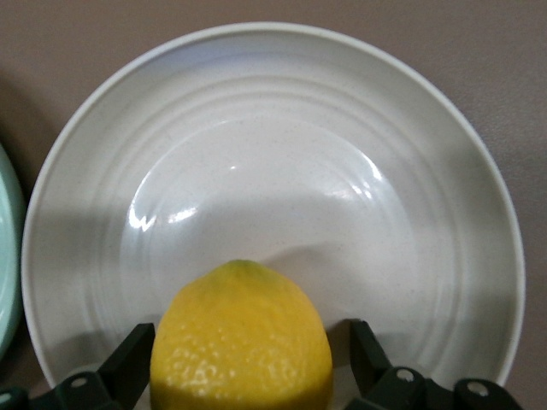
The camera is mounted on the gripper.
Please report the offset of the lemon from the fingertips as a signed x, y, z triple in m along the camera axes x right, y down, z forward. (0.001, -0.020, -0.068)
